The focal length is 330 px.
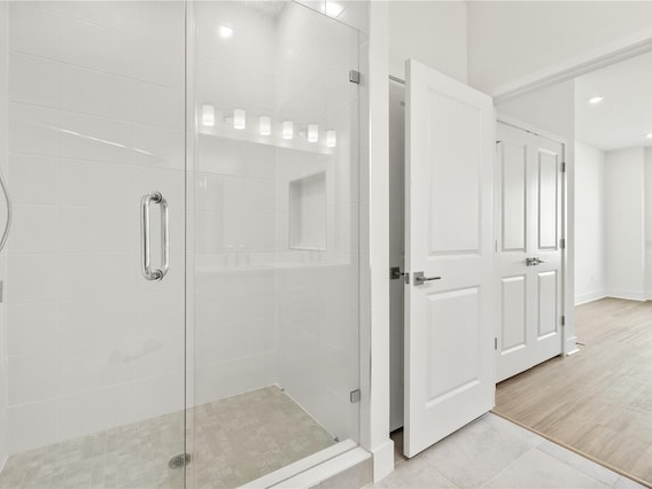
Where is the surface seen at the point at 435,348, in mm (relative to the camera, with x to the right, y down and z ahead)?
(592, 563, 1798)

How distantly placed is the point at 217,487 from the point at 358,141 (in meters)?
1.69

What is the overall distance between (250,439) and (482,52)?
2.69m

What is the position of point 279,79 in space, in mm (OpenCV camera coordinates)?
(-245, -859, 1712)

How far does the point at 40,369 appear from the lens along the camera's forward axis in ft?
5.32

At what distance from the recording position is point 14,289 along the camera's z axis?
61.3 inches

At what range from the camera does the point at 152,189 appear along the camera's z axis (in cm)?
180

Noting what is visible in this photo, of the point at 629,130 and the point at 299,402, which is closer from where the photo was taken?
the point at 299,402

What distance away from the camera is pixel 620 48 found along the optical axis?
163 cm

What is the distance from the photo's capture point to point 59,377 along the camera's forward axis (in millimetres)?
1655

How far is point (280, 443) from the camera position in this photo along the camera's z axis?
1.56 metres

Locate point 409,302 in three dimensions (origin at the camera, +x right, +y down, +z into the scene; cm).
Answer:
(42, 30, 170)

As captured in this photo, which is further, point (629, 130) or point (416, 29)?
point (629, 130)

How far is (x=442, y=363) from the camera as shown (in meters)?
1.83

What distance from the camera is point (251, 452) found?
150cm

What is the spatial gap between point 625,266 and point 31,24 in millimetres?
8071

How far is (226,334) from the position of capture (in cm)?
167

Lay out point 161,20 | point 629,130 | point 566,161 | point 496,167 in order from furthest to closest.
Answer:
point 629,130 → point 566,161 → point 496,167 → point 161,20

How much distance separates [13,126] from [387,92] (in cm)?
182

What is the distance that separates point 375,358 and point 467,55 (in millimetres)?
2118

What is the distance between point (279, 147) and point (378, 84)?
59 cm

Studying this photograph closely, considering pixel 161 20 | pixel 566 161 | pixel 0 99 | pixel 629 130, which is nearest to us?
pixel 0 99

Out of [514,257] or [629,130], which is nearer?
[514,257]
